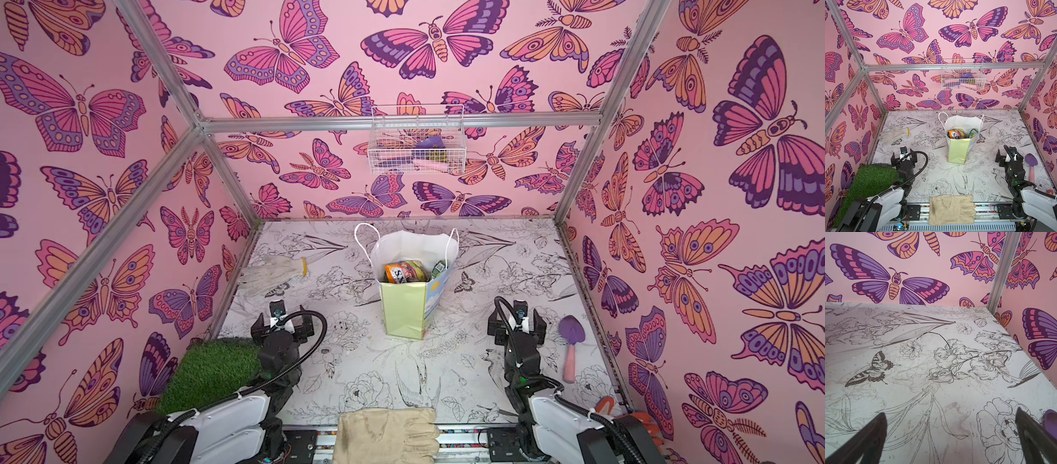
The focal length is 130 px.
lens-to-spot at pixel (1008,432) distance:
19.2 centimetres
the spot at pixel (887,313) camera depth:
43.7 centimetres
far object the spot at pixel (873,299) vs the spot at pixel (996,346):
the spot at pixel (873,299)
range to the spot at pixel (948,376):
26.2 centimetres
